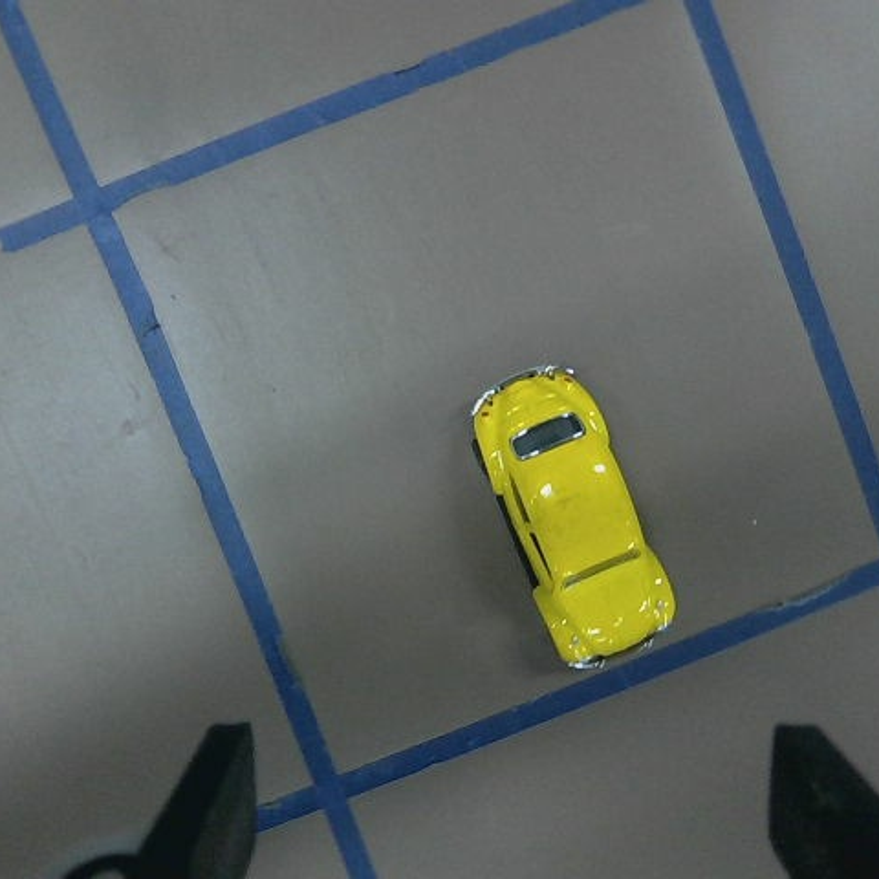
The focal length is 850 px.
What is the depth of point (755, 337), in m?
0.324
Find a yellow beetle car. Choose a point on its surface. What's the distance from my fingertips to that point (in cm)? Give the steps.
Where the fingertips would meet: at (504, 746), depth: about 16.0 cm
Yellow beetle car: at (603, 594), depth: about 29.6 cm
Ahead = object depth - fingertip depth = 29.6 - 16.0 = 13.6 cm
Right of the fingertips: about 4.5 cm
Down from the fingertips: about -0.4 cm
Straight-line distance = sqrt(ahead^2 + right^2 + down^2) = sqrt(13.6^2 + 4.5^2 + (-0.4)^2) = 14.3 cm
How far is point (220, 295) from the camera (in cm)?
31.5
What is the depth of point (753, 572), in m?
0.328
